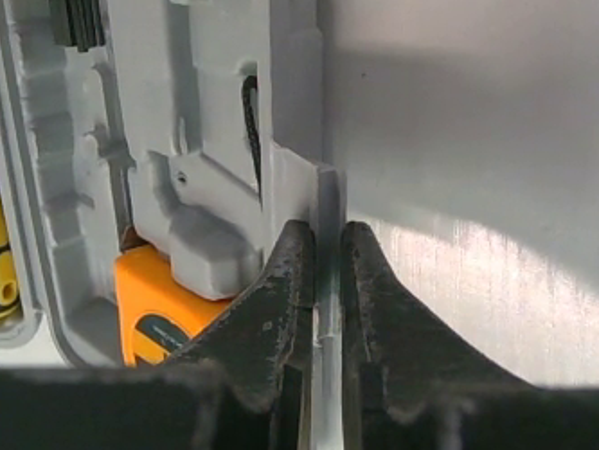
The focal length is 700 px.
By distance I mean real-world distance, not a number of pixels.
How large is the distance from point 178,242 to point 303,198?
0.064 m

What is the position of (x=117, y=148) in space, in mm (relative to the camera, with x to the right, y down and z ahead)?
(-53, -23, 207)

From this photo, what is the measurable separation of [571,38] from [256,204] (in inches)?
3.51

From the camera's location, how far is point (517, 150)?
5.35 inches

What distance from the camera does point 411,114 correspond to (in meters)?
0.150

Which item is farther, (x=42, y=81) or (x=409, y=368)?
(x=42, y=81)

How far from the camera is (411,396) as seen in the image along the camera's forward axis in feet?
0.220

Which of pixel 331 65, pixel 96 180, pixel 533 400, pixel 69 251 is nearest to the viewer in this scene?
pixel 533 400

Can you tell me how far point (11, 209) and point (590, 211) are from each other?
19.1 cm

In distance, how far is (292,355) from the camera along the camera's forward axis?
84 millimetres

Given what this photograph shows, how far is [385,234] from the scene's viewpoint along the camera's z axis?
169 mm

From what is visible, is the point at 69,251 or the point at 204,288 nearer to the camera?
the point at 204,288

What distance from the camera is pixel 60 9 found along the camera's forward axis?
20.4 centimetres

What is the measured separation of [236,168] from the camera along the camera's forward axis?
0.182m

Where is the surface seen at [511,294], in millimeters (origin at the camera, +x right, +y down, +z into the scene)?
(45, 15, 150)

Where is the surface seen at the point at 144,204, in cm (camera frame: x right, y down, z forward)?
(-4.4, -0.6, 20.4)

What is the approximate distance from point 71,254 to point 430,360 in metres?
0.198

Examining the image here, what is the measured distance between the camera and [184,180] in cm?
19.8

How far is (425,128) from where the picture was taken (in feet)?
0.489

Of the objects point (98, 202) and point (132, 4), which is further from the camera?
point (98, 202)

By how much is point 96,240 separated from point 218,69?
0.320 ft

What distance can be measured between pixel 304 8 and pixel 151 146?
0.219ft

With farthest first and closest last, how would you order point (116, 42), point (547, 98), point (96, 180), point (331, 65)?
point (96, 180) → point (116, 42) → point (331, 65) → point (547, 98)
